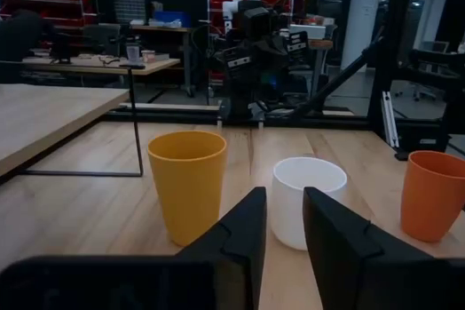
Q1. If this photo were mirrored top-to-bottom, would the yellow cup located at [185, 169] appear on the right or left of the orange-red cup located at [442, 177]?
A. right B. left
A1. B

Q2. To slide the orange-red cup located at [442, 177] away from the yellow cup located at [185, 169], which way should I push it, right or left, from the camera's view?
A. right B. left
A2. A

